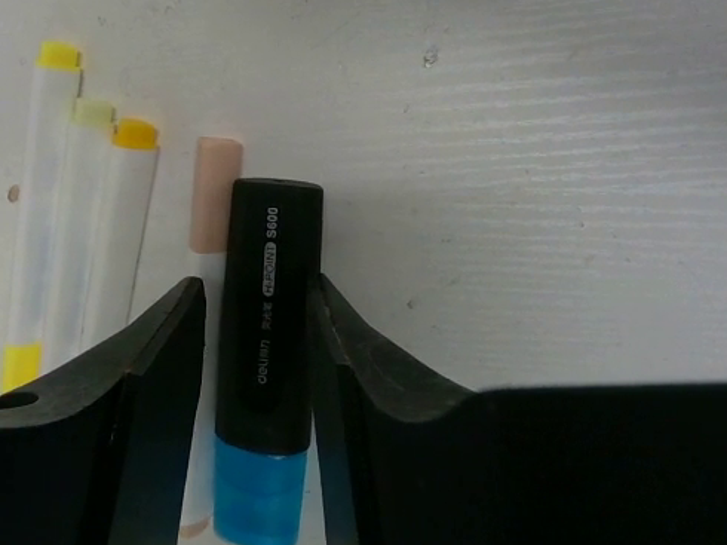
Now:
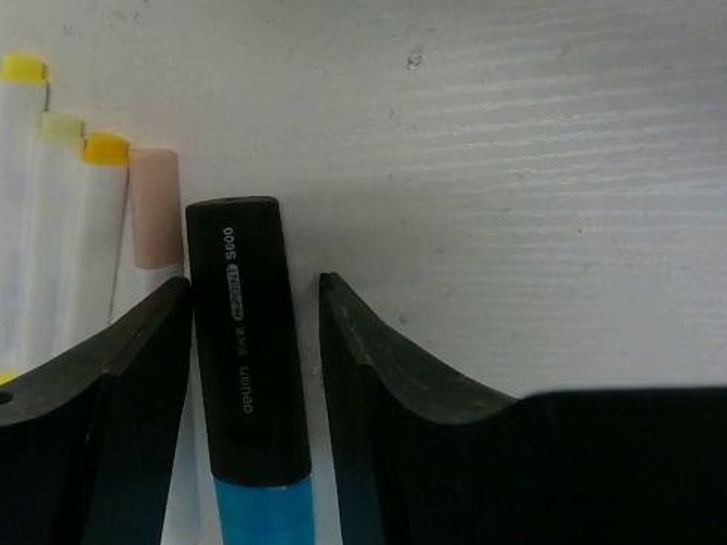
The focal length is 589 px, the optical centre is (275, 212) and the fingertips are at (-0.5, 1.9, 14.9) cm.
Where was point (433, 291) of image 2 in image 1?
[440, 278]
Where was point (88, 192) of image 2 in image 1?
[117, 175]
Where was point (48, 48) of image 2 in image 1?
[83, 37]
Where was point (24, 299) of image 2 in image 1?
[52, 275]
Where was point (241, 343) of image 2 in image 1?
[266, 318]
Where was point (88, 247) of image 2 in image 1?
[115, 227]
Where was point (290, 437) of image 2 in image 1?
[296, 409]
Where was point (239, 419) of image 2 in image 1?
[252, 388]
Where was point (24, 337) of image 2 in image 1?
[51, 311]
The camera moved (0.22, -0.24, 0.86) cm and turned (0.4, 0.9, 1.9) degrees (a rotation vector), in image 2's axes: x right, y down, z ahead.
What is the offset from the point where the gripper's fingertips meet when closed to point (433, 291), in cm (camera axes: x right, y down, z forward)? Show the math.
Same point in image 1: (440, 278)
Lens distortion: small
Corrected for the turn = (440, 278) rotated by (-0.4, -0.9, -1.9) degrees = (432, 277)
Parallax in y = 277 - 291 = -14 px
Pixels from centre = 277 - 212 = 65 px
Depth = (focal length * move down - pixels from centre * move ahead) / parallax = (589 * (-0.24) - 65 * 0.86) / (-14) = (-141.36 - 55.9) / (-14) = -197.26 / (-14) = 14.1 cm
Right of the camera = (x - centre x) * depth / focal length = (433 - 275) * 14.1 / 589 = 3.8 cm
Down from the camera = (y - centre y) * depth / focal length = (291 - 212) * 14.1 / 589 = 1.9 cm
Offset = (right, down, depth) - fingertips = (3.8, 1.9, 14.1) - (-0.5, 1.9, 14.9) = (4.3, 0.0, -0.8) cm
Between the fingers? maybe
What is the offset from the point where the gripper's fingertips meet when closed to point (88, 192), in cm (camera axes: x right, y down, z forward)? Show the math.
Same point in image 1: (117, 175)
Lens distortion: small
Corrected for the turn = (117, 175) rotated by (-0.4, -0.9, -1.9) degrees = (106, 184)
Parallax in x = 106 - 88 = 18 px
Pixels from centre = 106 - 275 = -169 px
Depth = (focal length * move right - pixels from centre * move ahead) / parallax = (589 * 0.22 - (-169) * 0.86) / 18 = (129.58 - (-145.34)) / 18 = 274.92 / 18 = 15.3 cm
Right of the camera = (x - centre x) * depth / focal length = (88 - 275) * 15.3 / 589 = -4.9 cm
Down from the camera = (y - centre y) * depth / focal length = (192 - 212) * 15.3 / 589 = -0.5 cm
Offset = (right, down, depth) - fingertips = (-4.9, -0.5, 15.3) - (-0.5, 1.9, 14.9) = (-4.4, -2.4, 0.4) cm
Between the fingers? no
